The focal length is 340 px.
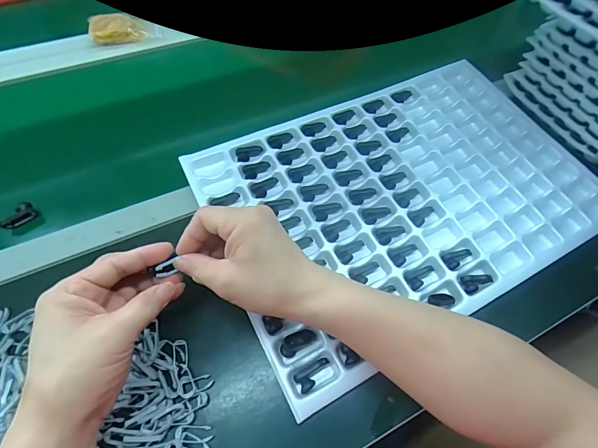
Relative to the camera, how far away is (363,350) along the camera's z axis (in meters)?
0.286

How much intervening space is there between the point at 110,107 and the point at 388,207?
662 millimetres

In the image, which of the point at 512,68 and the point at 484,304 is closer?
the point at 484,304

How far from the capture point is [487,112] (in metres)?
0.500

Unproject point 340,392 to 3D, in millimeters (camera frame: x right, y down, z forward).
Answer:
(39, 156, 309)

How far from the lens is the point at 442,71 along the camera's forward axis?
1.712 ft

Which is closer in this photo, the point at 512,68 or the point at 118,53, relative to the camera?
the point at 512,68

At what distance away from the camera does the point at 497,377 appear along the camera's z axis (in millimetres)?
250

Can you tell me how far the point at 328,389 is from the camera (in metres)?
0.310

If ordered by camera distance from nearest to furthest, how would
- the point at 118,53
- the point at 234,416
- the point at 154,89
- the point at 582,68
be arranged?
the point at 234,416, the point at 582,68, the point at 118,53, the point at 154,89

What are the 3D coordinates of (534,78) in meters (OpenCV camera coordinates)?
(0.348, -0.214, 0.473)

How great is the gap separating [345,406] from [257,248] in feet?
0.581

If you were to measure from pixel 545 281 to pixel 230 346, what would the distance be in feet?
1.145

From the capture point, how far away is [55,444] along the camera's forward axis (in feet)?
0.743

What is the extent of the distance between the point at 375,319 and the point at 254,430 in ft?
0.502

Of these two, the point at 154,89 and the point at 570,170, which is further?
the point at 154,89

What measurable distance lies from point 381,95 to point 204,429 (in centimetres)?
46.7

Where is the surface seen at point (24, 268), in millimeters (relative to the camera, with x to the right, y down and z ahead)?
(-295, 48, 388)

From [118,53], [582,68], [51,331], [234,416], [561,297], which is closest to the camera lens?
[51,331]

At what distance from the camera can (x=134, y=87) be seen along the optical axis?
746 mm

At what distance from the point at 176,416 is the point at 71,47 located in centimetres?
58.3

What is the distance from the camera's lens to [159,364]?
32.4 cm

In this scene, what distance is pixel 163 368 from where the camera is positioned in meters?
0.324
